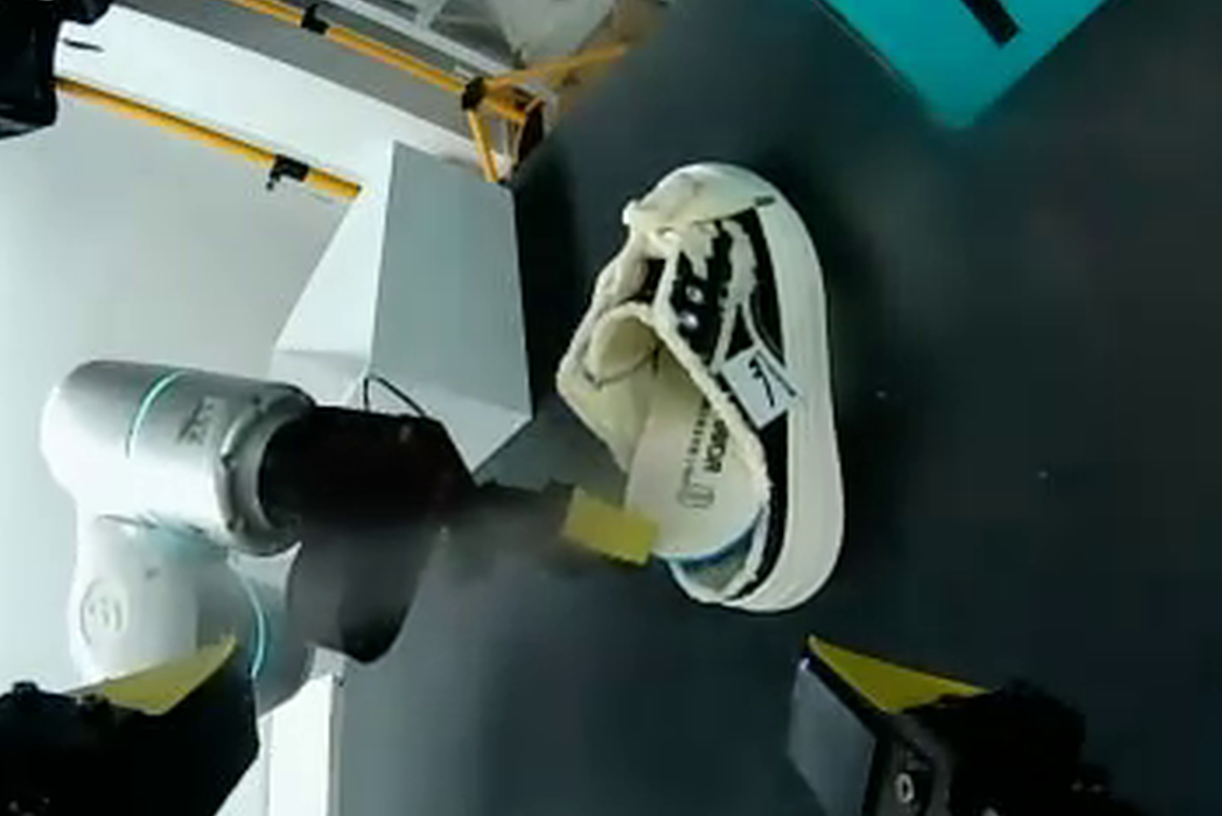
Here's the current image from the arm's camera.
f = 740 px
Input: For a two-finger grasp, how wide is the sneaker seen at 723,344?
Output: 12.7 centimetres
